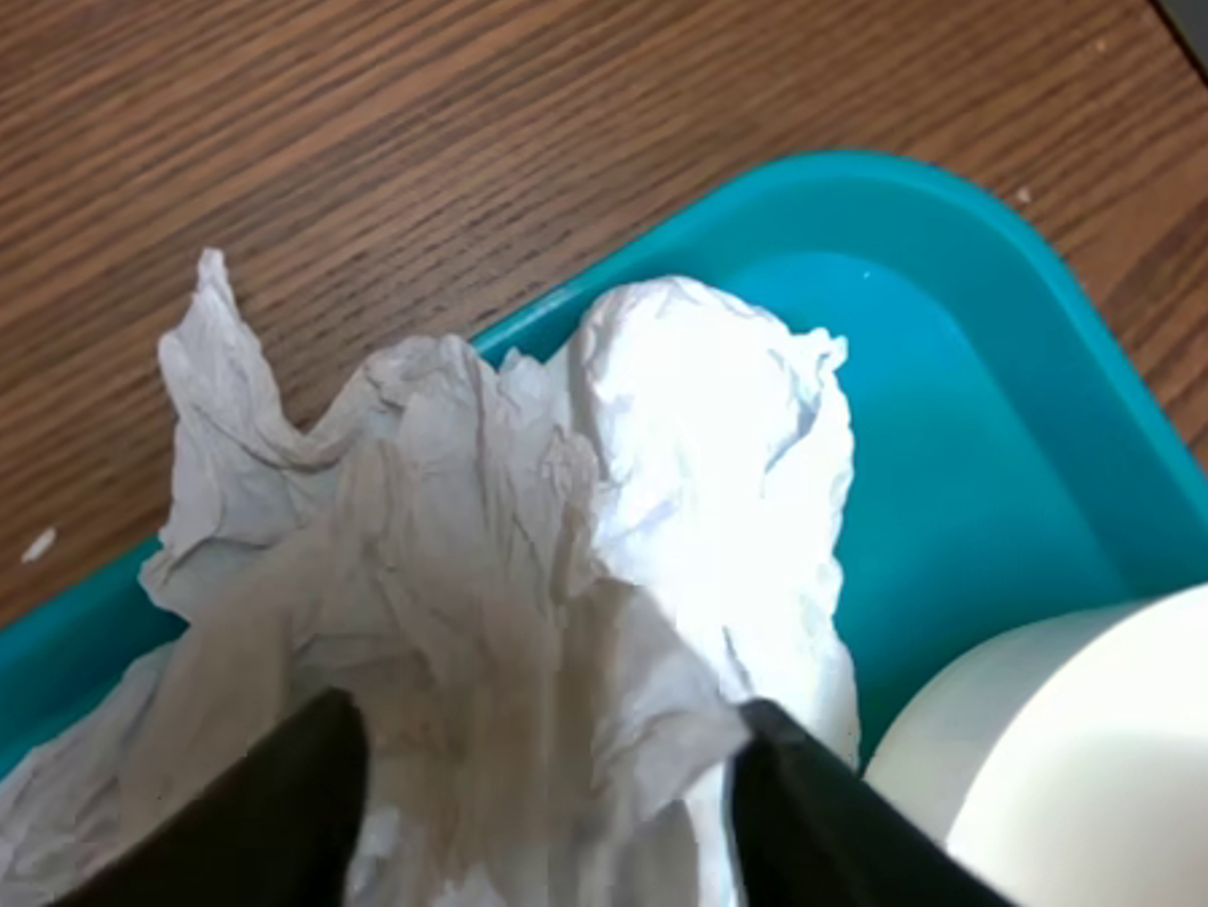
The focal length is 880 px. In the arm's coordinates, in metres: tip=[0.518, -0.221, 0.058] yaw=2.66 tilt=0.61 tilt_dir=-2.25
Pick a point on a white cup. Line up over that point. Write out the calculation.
White cup: pixel (1152, 744)
Going straight down, the gripper lands at: (531, 720)
Offset right in the image ≈ 0.085 m
Offset up in the image ≈ -0.005 m
Image right, in the arm's axes = (cos(yaw), sin(yaw)) = (cos(2.66), sin(2.66)) = (-0.886, 0.463)
Image up, in the arm's axes = (-sin(yaw), cos(yaw)) = (-0.463, -0.886)
Move = offset right · image right + offset up · image up = 0.085 · (-0.886, 0.463) + (-0.005) · (-0.463, -0.886) = (-0.073, 0.044) m
Target = tip + move = (0.518, -0.221) + (-0.073, 0.044) = (0.445, -0.177) m
Distance to move = √((-0.073)² + 0.044²) = 0.085 m
Lined up before moving (within 0.02 m)? 0.085 ≥ 0.02, so no
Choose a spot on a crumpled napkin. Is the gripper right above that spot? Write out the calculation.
Crumpled napkin: pixel (548, 532)
Going straight down, the gripper lands at: (531, 720)
Offset right in the image ≈ 0.003 m
Offset up in the image ≈ 0.022 m
Image right, in the arm's axes = (cos(yaw), sin(yaw)) = (cos(2.66), sin(2.66)) = (-0.886, 0.463)
Image up, in the arm's axes = (-sin(yaw), cos(yaw)) = (-0.463, -0.886)
Move = offset right · image right + offset up · image up = 0.003 · (-0.886, 0.463) + 0.022 · (-0.463, -0.886) = (-0.013, -0.018) m
Target = tip + move = (0.518, -0.221) + (-0.013, -0.018) = (0.505, -0.239) m
Distance to move = √((-0.013)² + (-0.018)²) = 0.022 m
Lined up (within 0.02 m)? 0.022 ≥ 0.02, so no
